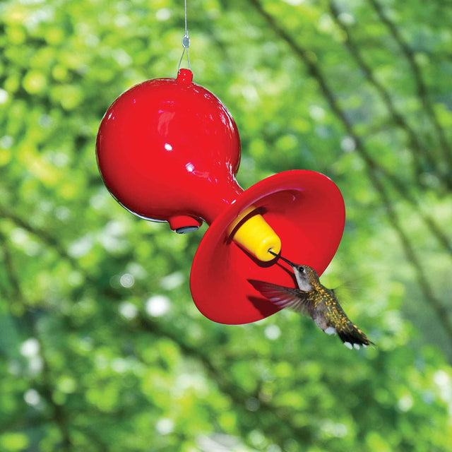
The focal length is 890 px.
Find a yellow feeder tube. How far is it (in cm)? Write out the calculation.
Location: (255, 235)
Opposite edges: (237, 217), (274, 258)
Size in the image = sqrt((274 - 237)**2 + (258 - 217)**2) = 55 px
Real size ~ 3.2 cm
Depth = focal length * real size / size in the image = 890 * 3.2 / 55 = 51.8 cm
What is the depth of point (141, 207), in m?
0.521
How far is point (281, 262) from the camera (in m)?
0.553
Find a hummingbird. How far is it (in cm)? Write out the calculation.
Location: (314, 304)
Opposite edges: (269, 251), (372, 343)
Size in the image = sqrt((372 - 269)**2 + (343 - 251)**2) = 138 px
Real size ~ 8.7 cm
Depth = focal length * real size / size in the image = 890 * 8.7 / 138 = 56.1 cm
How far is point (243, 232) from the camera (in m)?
0.515
